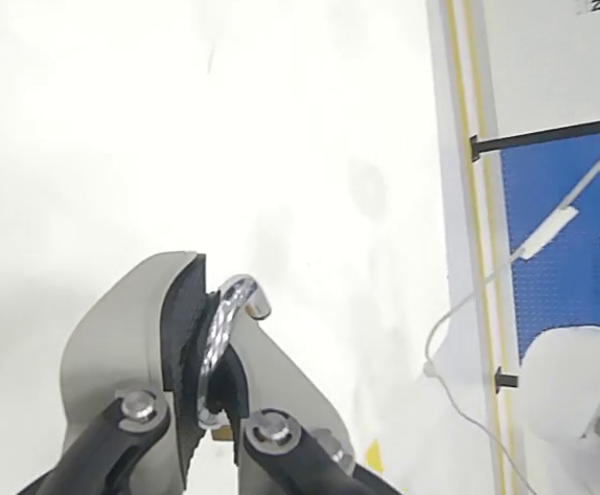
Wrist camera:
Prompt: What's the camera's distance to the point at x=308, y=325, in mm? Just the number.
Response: 331

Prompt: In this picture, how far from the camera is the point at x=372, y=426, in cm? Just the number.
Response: 41.9

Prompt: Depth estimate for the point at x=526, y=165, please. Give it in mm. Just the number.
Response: 2921

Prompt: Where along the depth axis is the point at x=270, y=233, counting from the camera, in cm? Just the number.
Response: 29.5

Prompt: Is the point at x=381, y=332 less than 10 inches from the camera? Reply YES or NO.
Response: NO

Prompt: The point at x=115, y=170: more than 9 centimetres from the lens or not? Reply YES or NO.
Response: YES

